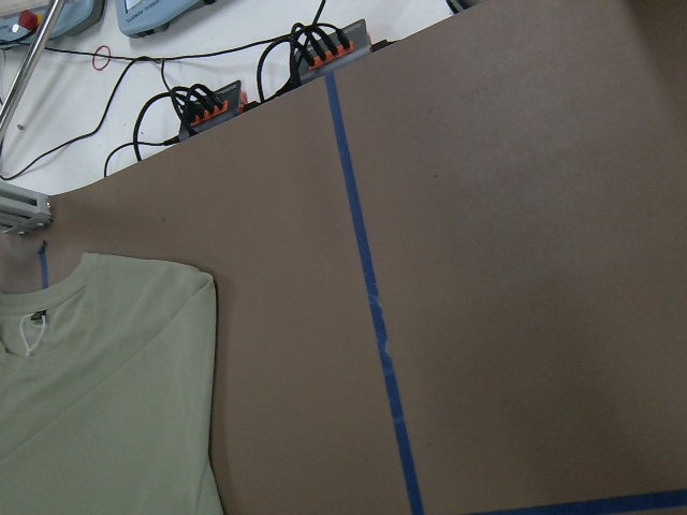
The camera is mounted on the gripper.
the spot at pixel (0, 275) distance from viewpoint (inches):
24.4
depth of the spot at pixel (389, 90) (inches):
17.5
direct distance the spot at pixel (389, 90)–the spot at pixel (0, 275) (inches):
20.9
